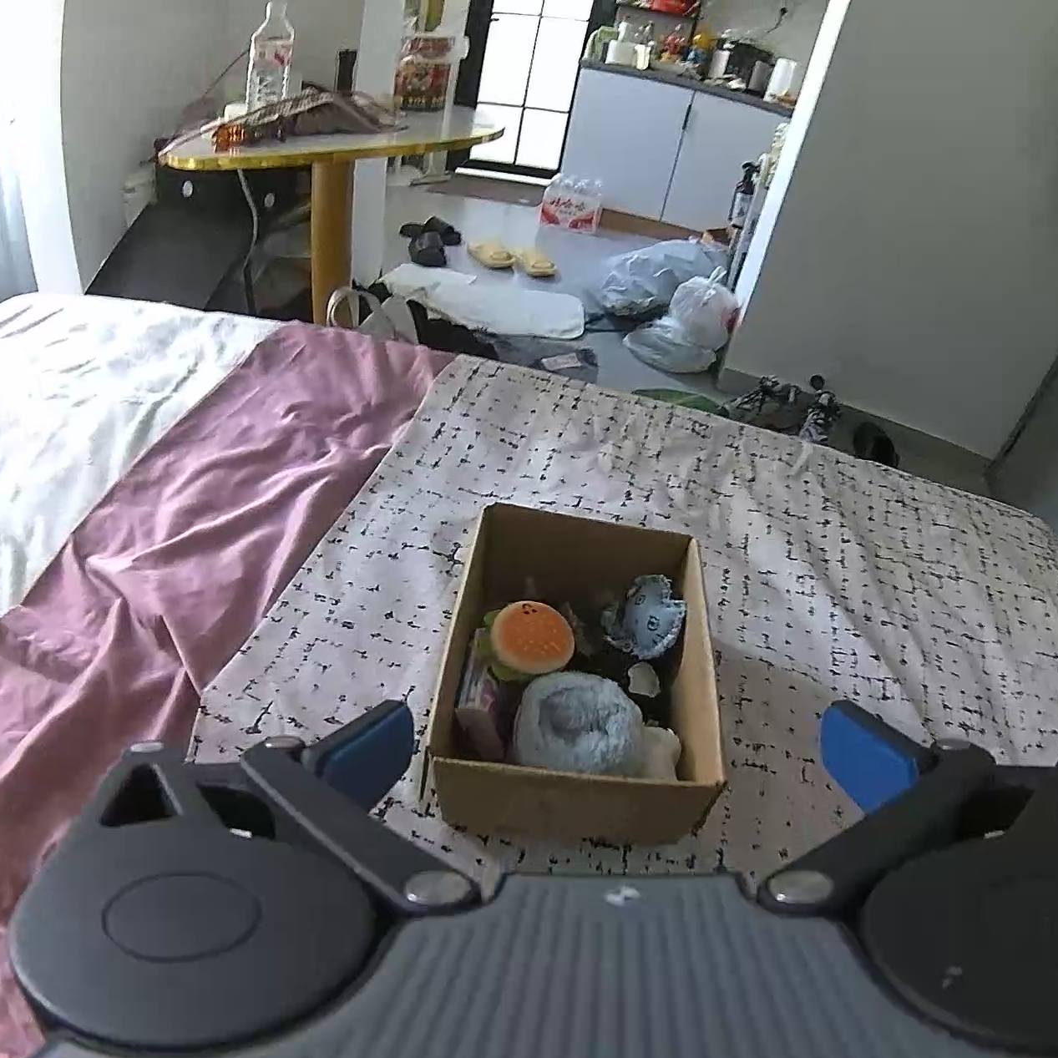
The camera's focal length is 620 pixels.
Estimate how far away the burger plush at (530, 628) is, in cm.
38.9
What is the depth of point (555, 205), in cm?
224.6
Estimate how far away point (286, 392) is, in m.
0.610
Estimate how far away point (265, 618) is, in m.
0.417
